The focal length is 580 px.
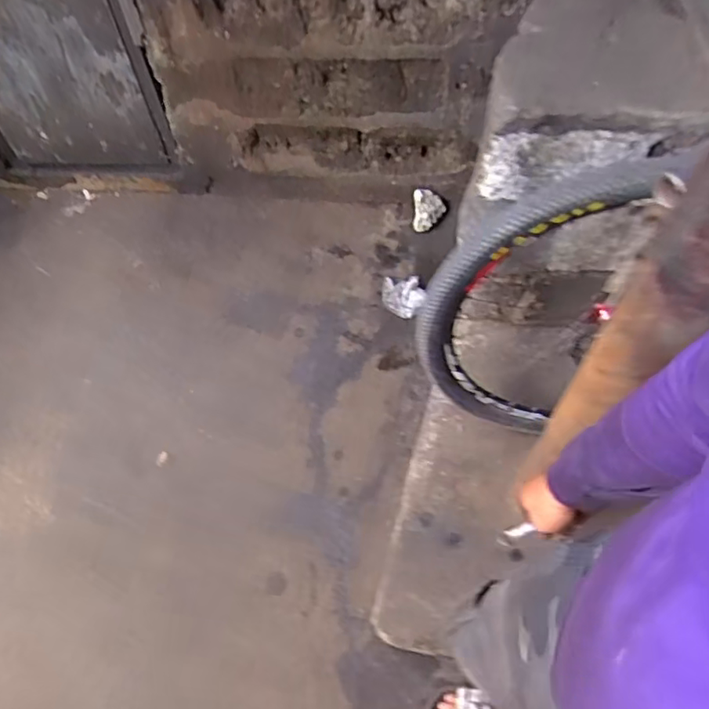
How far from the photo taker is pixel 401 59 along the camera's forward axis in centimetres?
145.9

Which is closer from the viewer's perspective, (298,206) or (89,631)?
(89,631)

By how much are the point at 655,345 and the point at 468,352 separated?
34.05 inches

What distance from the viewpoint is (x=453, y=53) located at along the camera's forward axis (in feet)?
4.748

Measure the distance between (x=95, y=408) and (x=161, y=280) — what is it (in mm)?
454

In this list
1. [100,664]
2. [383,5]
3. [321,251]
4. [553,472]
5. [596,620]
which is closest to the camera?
[596,620]

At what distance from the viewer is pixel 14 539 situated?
1406 mm

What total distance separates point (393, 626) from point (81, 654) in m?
0.691

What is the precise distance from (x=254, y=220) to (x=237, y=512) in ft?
3.121

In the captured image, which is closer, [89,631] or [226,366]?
[89,631]

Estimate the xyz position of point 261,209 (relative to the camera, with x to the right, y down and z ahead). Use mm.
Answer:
(-306, -475, 1888)

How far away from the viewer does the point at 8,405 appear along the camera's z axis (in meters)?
1.560

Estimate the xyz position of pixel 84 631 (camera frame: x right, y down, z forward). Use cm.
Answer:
(-59.9, 61.3, 128.5)

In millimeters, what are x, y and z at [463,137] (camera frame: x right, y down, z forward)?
(313, -625, 1663)

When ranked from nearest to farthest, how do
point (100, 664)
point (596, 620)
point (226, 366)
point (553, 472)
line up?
point (596, 620)
point (553, 472)
point (100, 664)
point (226, 366)

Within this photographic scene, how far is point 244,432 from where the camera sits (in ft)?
4.982

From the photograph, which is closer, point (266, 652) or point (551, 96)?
point (551, 96)

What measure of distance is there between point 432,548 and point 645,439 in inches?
29.35

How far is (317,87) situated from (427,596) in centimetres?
128.8

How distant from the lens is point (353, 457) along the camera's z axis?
1.466 metres

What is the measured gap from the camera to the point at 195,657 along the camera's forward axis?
1.252 metres

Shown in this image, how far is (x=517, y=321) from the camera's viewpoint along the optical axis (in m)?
1.417

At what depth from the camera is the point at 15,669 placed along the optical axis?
1.265 meters
